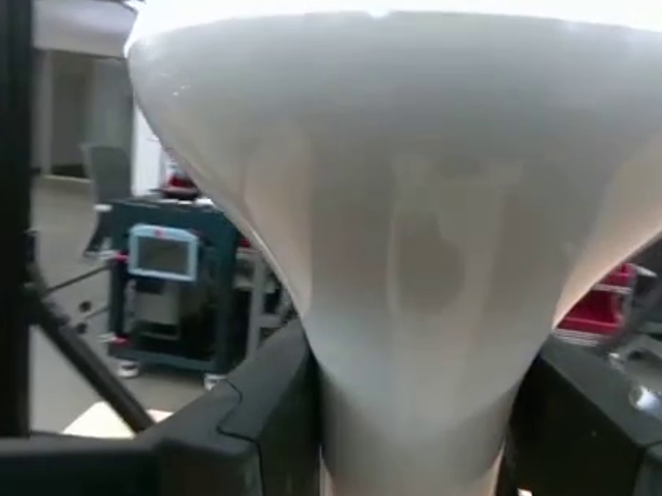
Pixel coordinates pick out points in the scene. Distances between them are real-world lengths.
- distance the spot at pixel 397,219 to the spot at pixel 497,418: 0.04 meters.
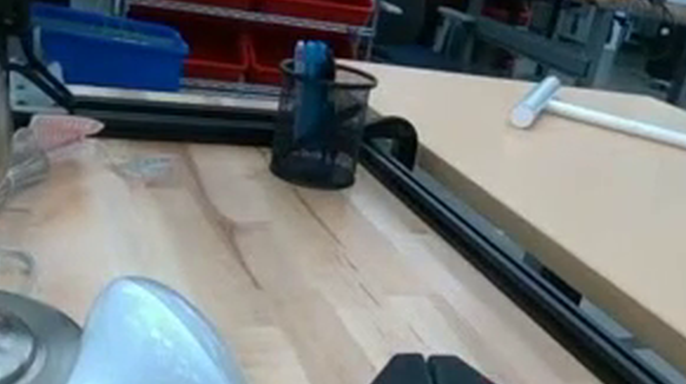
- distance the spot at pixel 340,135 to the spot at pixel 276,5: 2.95 meters.
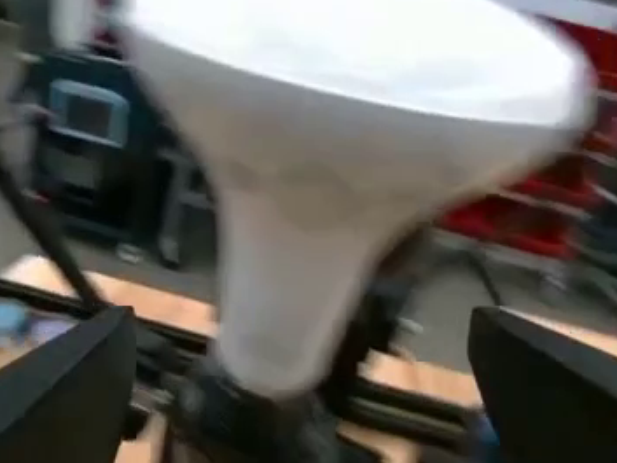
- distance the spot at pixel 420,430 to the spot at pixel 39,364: 0.69 meters.
